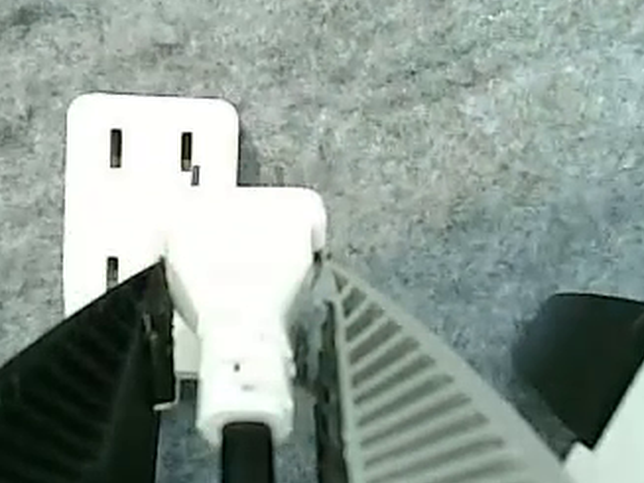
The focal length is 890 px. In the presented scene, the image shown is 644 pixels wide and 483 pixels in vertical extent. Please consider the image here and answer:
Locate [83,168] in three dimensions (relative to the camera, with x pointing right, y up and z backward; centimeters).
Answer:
(-4.1, 1.2, -14.9)

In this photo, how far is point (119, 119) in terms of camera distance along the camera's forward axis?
15.0cm

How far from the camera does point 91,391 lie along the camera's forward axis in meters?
0.104

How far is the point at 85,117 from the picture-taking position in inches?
5.87

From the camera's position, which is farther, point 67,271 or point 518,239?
point 518,239

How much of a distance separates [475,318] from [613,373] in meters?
0.057

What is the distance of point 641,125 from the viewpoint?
0.200m

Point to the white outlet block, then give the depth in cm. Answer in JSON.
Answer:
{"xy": [127, 180], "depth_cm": 15.1}

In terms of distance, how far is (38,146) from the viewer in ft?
0.537

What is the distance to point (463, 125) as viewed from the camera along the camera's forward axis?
189mm

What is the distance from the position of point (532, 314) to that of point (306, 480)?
0.060m

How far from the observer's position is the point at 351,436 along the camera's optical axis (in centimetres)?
9.8

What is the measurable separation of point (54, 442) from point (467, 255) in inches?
4.62

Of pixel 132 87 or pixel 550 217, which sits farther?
pixel 550 217

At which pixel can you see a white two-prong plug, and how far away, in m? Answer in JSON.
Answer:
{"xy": [247, 259], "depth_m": 0.129}

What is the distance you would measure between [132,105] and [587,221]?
4.14 inches

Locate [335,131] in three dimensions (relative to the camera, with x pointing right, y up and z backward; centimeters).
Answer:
(0.3, 2.2, -18.1)

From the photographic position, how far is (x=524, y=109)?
0.192 metres

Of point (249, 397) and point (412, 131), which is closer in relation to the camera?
point (249, 397)
